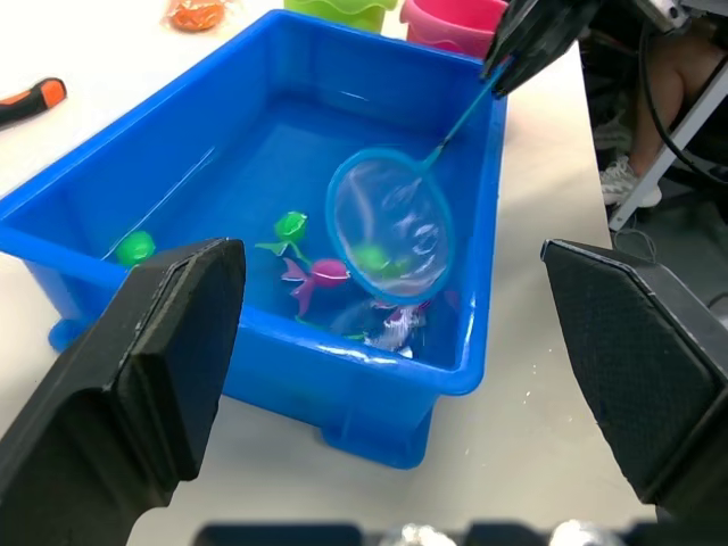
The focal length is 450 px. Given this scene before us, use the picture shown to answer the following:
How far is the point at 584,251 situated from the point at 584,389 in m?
0.026

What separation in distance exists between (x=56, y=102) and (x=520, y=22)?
0.350m

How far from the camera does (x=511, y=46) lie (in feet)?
0.787

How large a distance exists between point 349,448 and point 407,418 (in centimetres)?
4.1

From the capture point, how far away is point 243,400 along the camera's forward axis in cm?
21.5

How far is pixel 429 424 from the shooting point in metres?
0.215

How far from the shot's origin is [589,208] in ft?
1.209

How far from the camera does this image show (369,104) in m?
0.371

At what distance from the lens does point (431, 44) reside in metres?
0.361

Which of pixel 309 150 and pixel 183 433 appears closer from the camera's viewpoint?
pixel 183 433

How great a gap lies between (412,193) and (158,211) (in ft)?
0.492

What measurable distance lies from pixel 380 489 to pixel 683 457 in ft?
0.537

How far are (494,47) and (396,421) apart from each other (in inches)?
8.19

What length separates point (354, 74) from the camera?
1.178 ft

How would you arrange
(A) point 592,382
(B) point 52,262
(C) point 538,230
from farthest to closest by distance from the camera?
(C) point 538,230 → (B) point 52,262 → (A) point 592,382

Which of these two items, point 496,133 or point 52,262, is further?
point 496,133

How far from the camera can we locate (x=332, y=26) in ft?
1.116

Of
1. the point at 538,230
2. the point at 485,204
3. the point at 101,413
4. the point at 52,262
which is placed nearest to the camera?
the point at 101,413

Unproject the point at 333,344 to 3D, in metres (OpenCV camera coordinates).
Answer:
(-0.009, 0.025, 0.153)

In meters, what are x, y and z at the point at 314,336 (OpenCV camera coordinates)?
(-0.016, 0.022, 0.154)

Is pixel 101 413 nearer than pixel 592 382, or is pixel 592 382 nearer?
pixel 101 413

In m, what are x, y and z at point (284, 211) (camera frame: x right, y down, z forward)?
(-0.050, -0.039, 0.293)

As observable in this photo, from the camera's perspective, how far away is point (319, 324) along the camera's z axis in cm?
23.6
